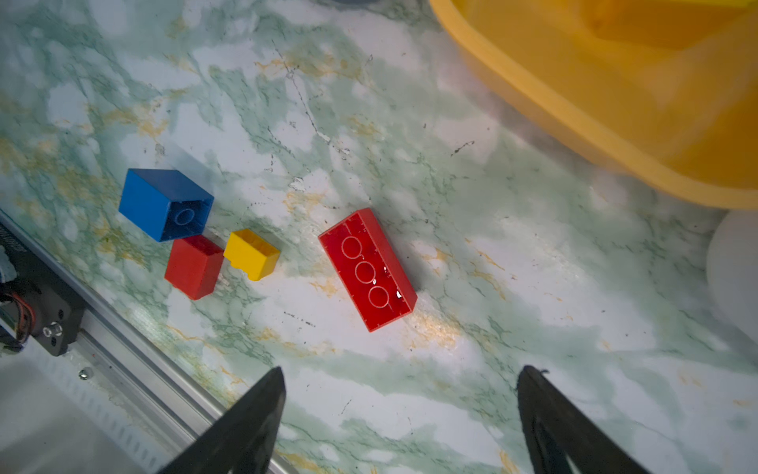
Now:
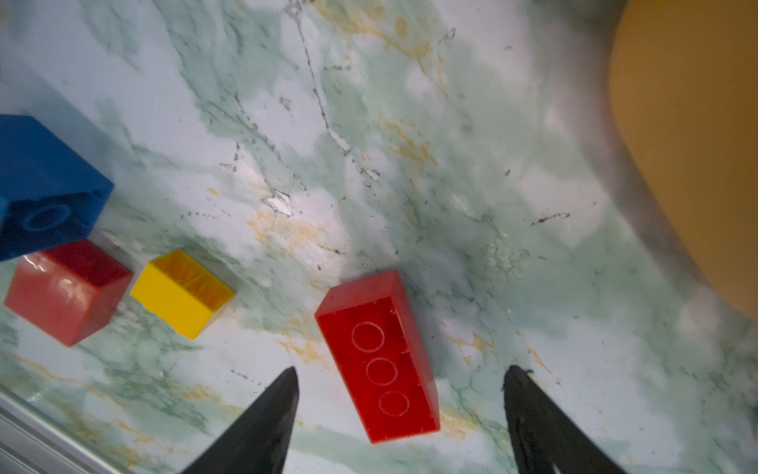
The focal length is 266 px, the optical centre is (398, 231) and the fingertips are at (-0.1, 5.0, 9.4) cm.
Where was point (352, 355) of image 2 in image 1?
[344, 263]
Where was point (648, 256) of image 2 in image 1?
[542, 155]
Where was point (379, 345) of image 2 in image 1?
[360, 251]
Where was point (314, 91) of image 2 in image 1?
[306, 112]
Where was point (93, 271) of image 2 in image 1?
[206, 248]
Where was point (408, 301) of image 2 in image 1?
[382, 229]
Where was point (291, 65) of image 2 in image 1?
[293, 103]
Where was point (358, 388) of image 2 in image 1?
[353, 288]
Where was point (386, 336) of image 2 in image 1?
[362, 244]
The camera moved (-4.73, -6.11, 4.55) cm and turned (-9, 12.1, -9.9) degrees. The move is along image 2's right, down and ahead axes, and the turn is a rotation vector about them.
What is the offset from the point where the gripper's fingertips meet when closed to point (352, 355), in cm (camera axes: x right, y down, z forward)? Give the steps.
Match in image 1: (344, 263)
Lens distortion: small
Corrected for the turn = (344, 263) rotated by (9, -12.1, 9.9) degrees = (281, 206)
Parallax in y = 206 − 355 = -149 px
Pixels from centre = 206 − 231 = -25 px
Depth = (focal length × move down − pixels from centre × move ahead) ÷ parallax = (266 × (-6.11) − (-25) × 4.55) ÷ (-149) = (-1625.26 − (-113.75)) ÷ (-149) = -1511.51 ÷ (-149) = 10.1 cm
Right of the camera ≈ -1.8 cm
Down from the camera ≈ 4.5 cm
Offset = (right, down, depth) − fingertips = (-1.8, 4.5, 10.1) − (-0.1, 5.0, 9.4) = (-1.7, -0.5, 0.7) cm
Would the fingertips close on that exact spot? maybe
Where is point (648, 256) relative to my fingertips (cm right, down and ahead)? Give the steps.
Match in image 1: (542, 155)
Lens distortion: small
Corrected for the turn = (542, 155) rotated by (9, -12.1, 9.9) degrees = (495, 138)
Parallax in x = 495 − 648 = -153 px
Pixels from centre = 495 − 398 = 97 px
Depth = (focal length × move right − pixels from centre × move ahead) ÷ parallax = (266 × (-4.73) − 97 × 4.55) ÷ (-153) = (-1258.18 − 441.35) ÷ (-153) = -1699.53 ÷ (-153) = 11.1 cm
Right of the camera = (x − centre x) × depth ÷ focal length = (648 − 398) × 11.1 ÷ 266 = 10.4 cm
Down from the camera = (y − centre y) × depth ÷ focal length = (256 − 231) × 11.1 ÷ 266 = 1.0 cm
Offset = (right, down, depth) − fingertips = (10.4, 1.0, 11.1) − (-0.1, 5.0, 9.4) = (10.5, -4.0, 1.7) cm
Would the fingertips close on that exact spot? no
